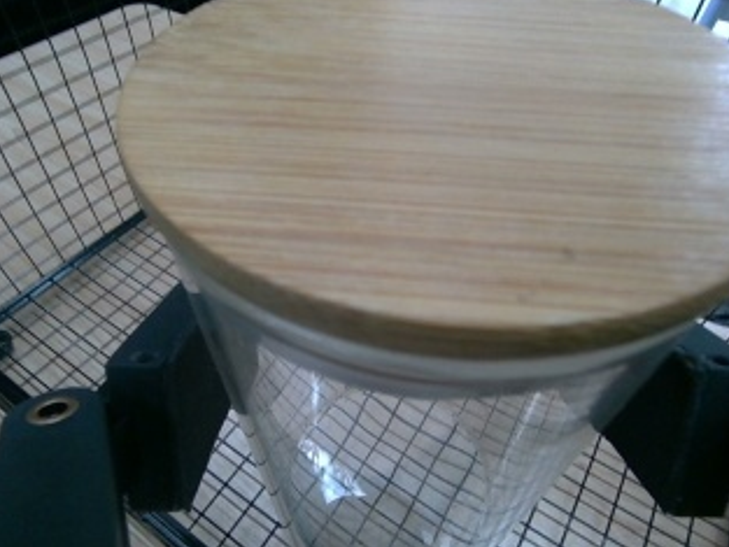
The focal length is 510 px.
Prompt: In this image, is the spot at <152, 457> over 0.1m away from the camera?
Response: No.

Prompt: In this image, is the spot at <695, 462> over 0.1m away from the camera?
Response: No.

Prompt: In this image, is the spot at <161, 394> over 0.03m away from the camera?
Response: Yes.

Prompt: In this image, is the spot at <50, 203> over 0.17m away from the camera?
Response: Yes.

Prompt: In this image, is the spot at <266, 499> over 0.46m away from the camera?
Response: No.

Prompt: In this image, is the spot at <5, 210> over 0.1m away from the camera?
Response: Yes.

